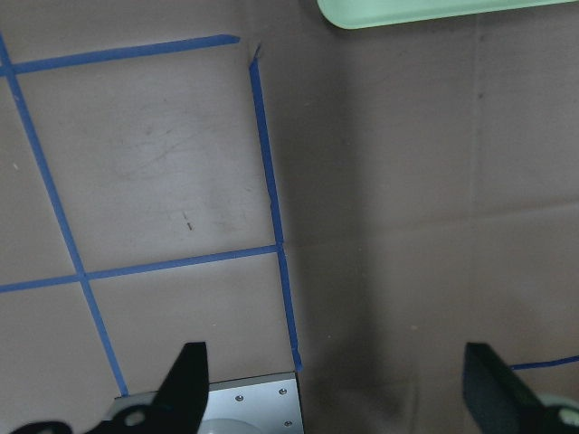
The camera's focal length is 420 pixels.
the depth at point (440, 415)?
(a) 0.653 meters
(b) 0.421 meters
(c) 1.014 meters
a
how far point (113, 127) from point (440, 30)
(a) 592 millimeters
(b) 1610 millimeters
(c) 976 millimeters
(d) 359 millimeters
d
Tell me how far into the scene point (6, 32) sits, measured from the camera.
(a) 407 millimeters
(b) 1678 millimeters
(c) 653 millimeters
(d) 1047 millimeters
a
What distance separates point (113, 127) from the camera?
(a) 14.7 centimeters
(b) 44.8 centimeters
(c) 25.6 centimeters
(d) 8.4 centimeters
b
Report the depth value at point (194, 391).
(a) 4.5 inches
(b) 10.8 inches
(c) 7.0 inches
a
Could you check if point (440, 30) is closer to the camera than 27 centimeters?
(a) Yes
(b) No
b
